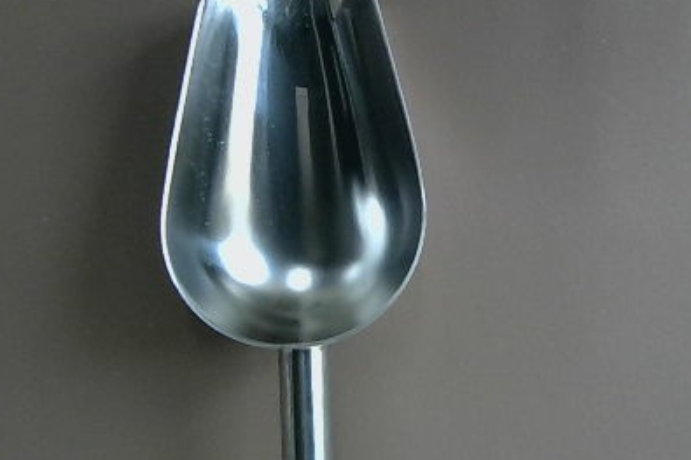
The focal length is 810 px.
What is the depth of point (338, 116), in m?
0.319
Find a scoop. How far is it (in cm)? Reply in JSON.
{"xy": [294, 198], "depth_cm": 31.4}
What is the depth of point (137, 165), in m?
0.334
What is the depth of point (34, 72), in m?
0.332
